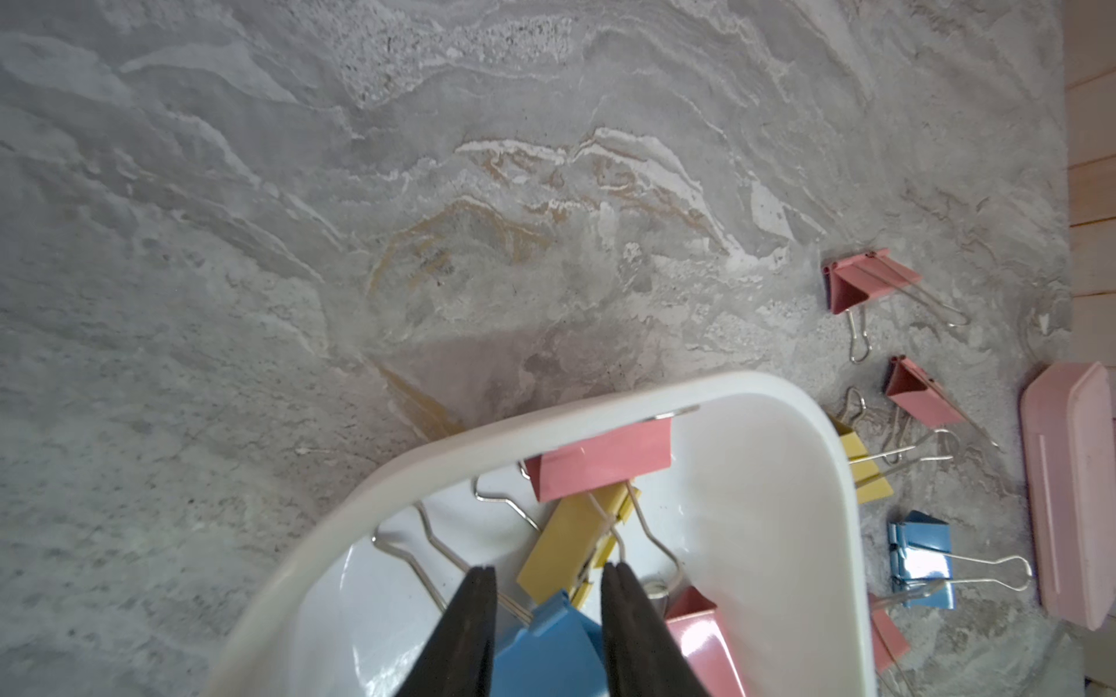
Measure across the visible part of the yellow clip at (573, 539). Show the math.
Actual span ≈ 2.3 cm
Edge pixels: (546, 525), (607, 557)
Apparent span = √((607 - 546)² + (557 - 525)²) = 69 px
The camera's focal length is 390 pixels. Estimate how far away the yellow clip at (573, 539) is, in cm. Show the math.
Distance from the camera = focal length × actual span / apparent span = 390 × 2.3 / 69 = 13.0 cm
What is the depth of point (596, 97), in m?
0.150
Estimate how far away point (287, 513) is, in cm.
11.2
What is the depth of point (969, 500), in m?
0.289
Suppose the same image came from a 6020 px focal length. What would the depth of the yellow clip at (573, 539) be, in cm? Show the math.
Distance from the camera = focal length × actual span / apparent span = 6020 × 2.3 / 69 = 200.7 cm
